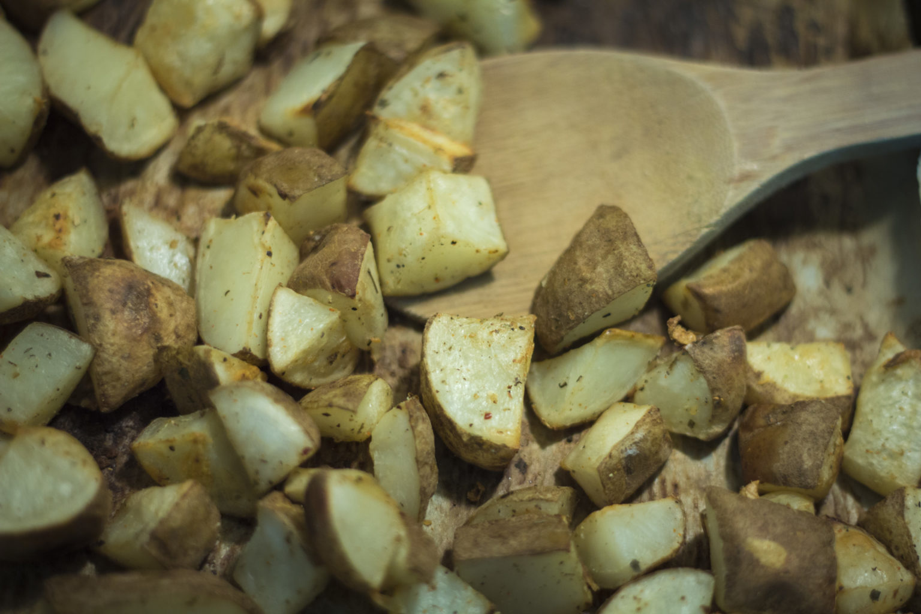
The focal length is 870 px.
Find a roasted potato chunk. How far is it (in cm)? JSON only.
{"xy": [593, 282], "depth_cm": 17.2}
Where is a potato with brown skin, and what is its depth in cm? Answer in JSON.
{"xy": [125, 324], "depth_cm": 16.1}
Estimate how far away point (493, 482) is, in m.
0.176
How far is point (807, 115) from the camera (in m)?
0.194
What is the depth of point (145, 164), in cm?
19.6
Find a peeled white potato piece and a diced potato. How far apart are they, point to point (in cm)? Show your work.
Peeled white potato piece: at (105, 89), depth ≈ 18.4 cm
Diced potato: at (476, 384), depth ≈ 16.6 cm
Offset in the image plane ≈ 9.8 cm
Depth offset = 18.4 - 16.6 = 1.8 cm
Distance = √(offset in the image plane² + depth offset²) = √(9.8² + 1.8²) = 10.0 cm
